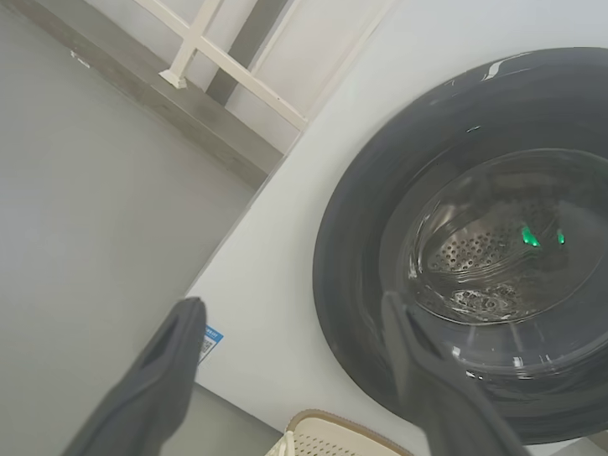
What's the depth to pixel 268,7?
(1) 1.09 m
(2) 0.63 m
(1)
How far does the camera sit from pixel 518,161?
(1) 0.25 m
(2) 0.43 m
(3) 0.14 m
(2)
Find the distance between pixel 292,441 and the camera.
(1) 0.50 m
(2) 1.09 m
(1)
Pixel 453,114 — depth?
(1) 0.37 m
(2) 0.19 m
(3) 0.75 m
(1)
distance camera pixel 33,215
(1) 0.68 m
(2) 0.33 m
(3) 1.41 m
(1)
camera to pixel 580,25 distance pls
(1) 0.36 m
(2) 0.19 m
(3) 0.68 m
(1)
